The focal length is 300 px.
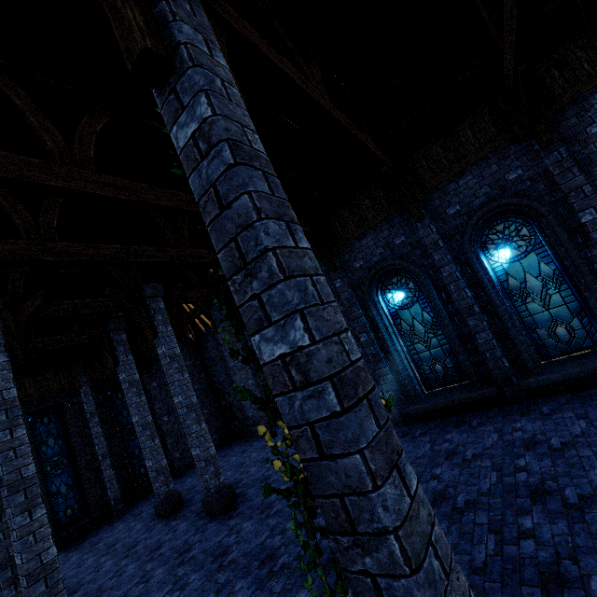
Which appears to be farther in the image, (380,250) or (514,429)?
(380,250)

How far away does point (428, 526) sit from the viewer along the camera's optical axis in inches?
64.4

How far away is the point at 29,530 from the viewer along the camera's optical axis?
18.8 ft

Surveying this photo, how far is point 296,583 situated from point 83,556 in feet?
31.5

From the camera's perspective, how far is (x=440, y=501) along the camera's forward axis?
5.16 meters

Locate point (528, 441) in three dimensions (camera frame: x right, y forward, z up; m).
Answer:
(4.44, 5.76, -2.76)

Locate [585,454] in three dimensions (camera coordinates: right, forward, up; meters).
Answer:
(4.61, 4.79, -2.51)

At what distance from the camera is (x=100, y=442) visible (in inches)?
531

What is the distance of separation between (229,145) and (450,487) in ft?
21.3

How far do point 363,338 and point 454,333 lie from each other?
8.72 ft

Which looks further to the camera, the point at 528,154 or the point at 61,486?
the point at 61,486

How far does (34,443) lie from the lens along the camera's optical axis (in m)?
12.2

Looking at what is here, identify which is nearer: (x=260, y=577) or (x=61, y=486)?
(x=260, y=577)

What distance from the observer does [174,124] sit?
2.09 m

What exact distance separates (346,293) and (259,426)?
8153 mm

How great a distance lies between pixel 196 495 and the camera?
36.3 ft

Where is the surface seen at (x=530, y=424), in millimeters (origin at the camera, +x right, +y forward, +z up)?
(4893, 6301, -2668)

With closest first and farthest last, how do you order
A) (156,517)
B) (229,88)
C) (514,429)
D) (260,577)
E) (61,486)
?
1. (229,88)
2. (260,577)
3. (514,429)
4. (156,517)
5. (61,486)

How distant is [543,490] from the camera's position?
4.45 meters

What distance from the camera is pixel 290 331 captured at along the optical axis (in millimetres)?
1680

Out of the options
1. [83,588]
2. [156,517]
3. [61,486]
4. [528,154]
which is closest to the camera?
[528,154]

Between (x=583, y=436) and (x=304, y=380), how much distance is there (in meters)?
6.45

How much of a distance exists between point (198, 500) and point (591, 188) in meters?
14.2
